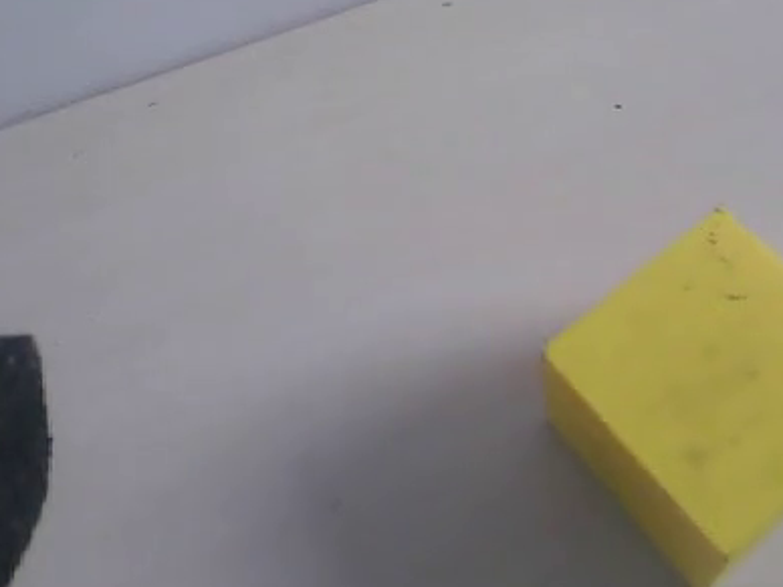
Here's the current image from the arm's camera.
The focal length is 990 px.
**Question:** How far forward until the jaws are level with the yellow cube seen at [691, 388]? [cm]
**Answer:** 8.7 cm

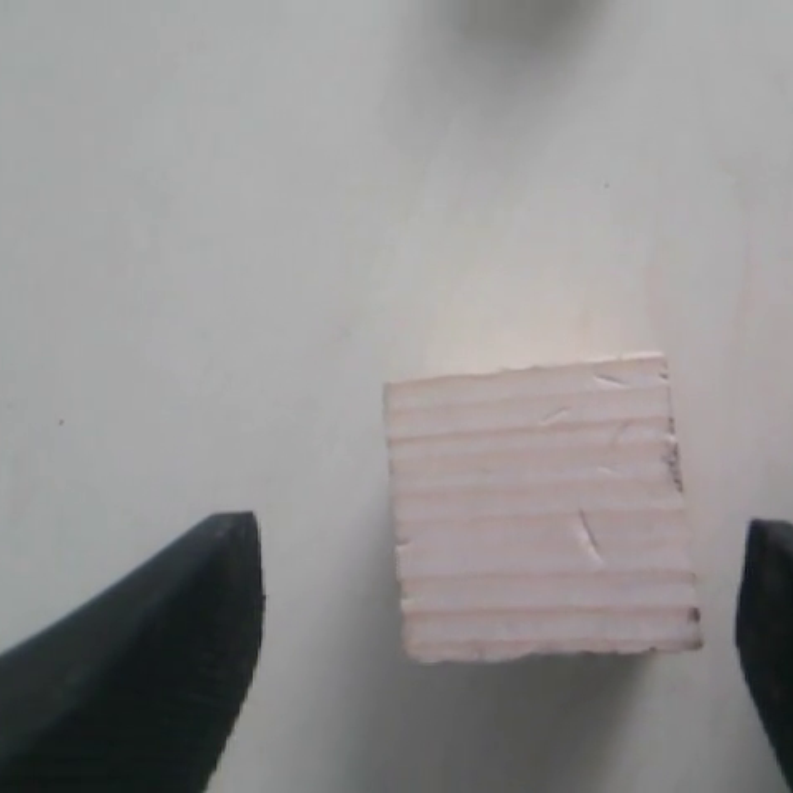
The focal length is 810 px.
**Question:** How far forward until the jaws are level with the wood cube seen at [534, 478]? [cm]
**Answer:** 2.0 cm

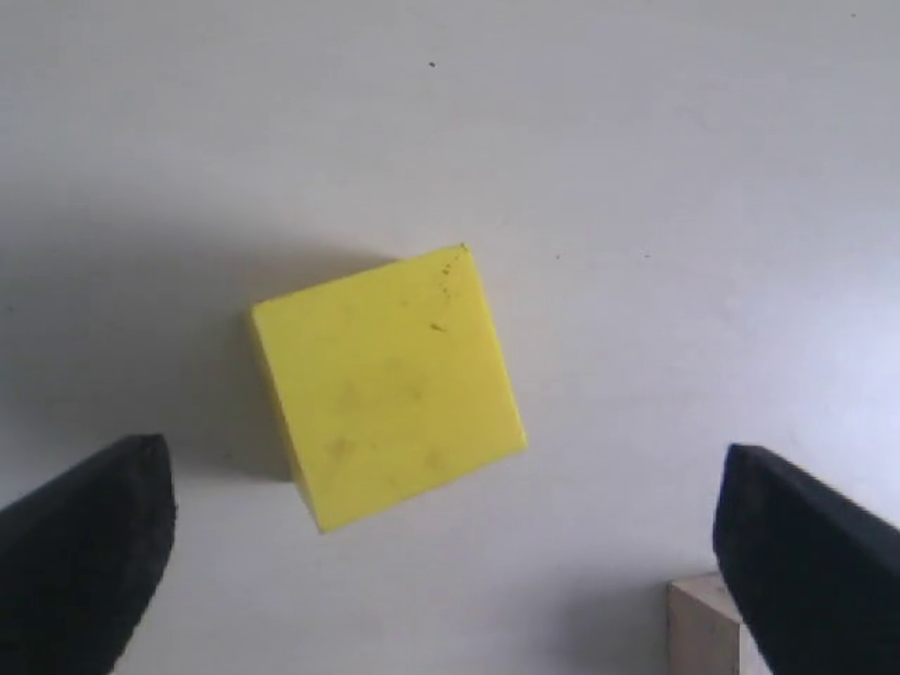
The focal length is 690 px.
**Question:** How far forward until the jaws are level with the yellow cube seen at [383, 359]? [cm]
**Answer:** 5.9 cm

